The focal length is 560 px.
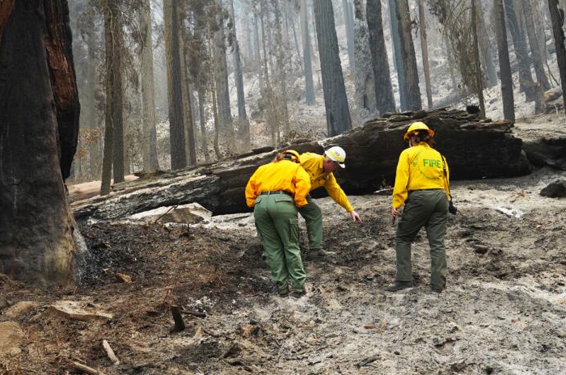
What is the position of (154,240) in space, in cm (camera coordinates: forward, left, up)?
(725, 168, -68)

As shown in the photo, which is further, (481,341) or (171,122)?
(171,122)

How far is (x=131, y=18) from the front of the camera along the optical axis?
10984 millimetres

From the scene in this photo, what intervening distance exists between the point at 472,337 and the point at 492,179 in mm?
5595

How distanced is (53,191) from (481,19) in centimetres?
1574

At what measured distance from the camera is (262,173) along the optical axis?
6372 millimetres

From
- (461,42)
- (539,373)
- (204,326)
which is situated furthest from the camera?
(461,42)

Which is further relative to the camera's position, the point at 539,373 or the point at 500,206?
the point at 500,206

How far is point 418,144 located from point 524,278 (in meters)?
1.65

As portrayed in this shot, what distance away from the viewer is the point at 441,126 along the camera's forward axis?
9.23 metres

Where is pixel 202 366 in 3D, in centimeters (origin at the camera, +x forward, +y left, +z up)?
(399, 57, -125)

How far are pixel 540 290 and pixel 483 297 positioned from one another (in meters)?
0.53

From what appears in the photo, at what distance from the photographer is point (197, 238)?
7530 millimetres

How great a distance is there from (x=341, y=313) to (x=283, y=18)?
46773mm

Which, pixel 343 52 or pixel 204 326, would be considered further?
pixel 343 52

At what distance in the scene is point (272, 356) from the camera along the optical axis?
432cm

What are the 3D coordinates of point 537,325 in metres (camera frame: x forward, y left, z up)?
(4.74, -1.99, -1.08)

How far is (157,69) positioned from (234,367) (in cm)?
5311

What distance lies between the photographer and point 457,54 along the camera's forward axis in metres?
13.1

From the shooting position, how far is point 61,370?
372 cm

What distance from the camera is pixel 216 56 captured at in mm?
26270

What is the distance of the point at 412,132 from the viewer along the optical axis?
6.15 meters

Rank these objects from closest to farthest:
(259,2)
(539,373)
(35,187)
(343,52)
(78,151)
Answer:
(539,373) → (35,187) → (78,151) → (259,2) → (343,52)
